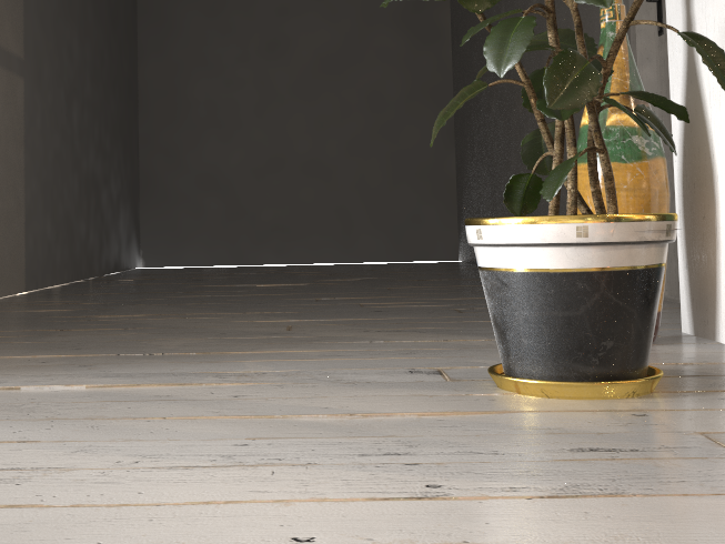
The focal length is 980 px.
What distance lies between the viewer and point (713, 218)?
2.36 metres

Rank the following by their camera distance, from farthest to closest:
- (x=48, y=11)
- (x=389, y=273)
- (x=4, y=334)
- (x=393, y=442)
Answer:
(x=389, y=273), (x=48, y=11), (x=4, y=334), (x=393, y=442)

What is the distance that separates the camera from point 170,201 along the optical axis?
8.08 meters

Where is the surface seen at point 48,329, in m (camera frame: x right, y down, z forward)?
(-0.95, 0.17, 2.93)

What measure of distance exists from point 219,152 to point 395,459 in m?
7.06

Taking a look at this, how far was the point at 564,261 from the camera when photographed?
5.28 ft

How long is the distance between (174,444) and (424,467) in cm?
35

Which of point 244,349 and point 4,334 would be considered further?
point 4,334

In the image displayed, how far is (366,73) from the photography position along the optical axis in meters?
8.11

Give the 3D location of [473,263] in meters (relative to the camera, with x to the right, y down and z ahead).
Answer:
(0.82, -0.07, 7.45)

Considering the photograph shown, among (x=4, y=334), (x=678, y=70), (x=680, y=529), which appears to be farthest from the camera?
(x=4, y=334)

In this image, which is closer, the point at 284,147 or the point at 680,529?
the point at 680,529

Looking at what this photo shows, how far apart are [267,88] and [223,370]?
633 cm

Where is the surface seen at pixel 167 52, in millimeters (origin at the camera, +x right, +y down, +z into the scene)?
(-1637, -1834, 8023)

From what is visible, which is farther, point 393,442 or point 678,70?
point 678,70

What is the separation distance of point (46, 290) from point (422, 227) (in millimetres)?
3845

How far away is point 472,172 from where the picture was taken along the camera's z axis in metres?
7.32

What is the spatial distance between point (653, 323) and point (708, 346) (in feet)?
2.18

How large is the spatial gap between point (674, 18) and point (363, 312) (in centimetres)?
139

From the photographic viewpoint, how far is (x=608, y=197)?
1.70 m

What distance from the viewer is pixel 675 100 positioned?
2.54m

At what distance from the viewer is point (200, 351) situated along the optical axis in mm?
2328

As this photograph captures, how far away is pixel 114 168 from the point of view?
23.1ft
